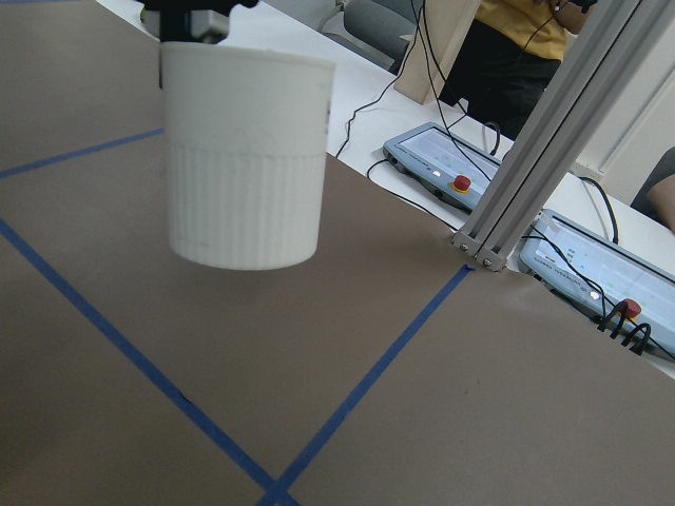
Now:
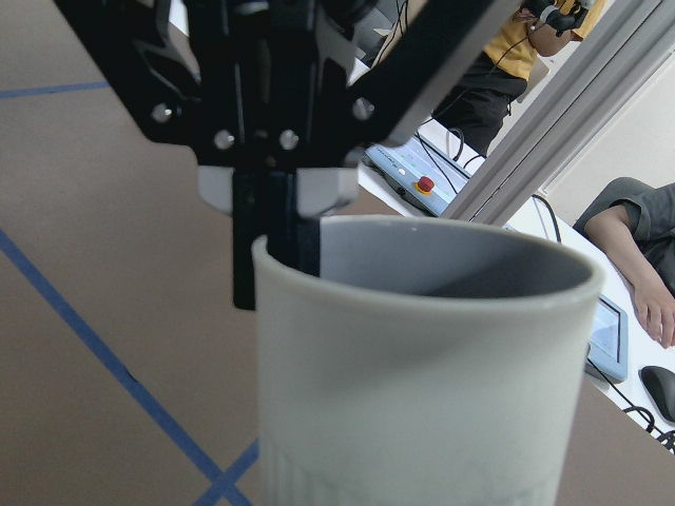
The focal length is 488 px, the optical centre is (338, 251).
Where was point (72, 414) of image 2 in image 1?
[136, 437]
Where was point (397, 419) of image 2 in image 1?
moved
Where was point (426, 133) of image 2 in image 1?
[460, 131]
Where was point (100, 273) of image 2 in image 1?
[152, 307]
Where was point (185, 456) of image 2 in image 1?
[240, 468]
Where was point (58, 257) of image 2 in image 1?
[114, 297]
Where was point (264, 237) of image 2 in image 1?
moved
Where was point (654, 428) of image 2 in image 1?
out of view
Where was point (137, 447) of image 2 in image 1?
[196, 462]
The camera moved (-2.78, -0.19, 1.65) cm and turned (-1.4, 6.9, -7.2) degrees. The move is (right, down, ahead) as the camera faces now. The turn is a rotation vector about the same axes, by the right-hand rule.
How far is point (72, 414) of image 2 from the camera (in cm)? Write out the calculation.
Match in image 1: (136, 437)
Lens distortion: small
With the camera's turn undone = (136, 437) rotated by (1.4, -6.9, 7.2) degrees = (43, 403)
Shift in x = 43 - 72 = -29 px
Pixels from centre = 43 - 338 = -295 px
Depth = (focal length × move right - pixels from centre × move ahead) / shift = (488 × (-2.78) - (-295) × 1.65) / (-29) = (-1356.64 - (-486.75)) / (-29) = -869.89 / (-29) = 30.0 cm
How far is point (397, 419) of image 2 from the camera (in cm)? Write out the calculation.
Match in image 1: it moved, so can't triangulate
Depth by eye ≈ 9.6 cm
